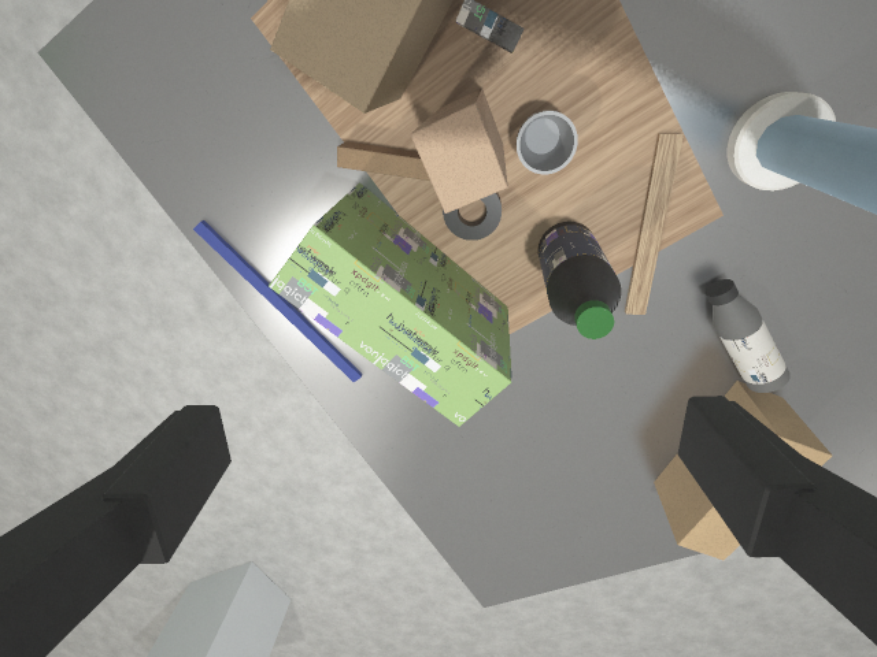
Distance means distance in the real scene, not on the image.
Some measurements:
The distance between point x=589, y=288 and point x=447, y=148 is 177 millimetres.
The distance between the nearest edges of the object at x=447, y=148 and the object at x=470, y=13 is 39 millimetres.
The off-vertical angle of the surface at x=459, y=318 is 0°.
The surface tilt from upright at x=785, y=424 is 0°.
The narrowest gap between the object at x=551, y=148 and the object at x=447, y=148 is 12 millimetres.
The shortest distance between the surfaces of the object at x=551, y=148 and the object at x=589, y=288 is 67 millimetres.
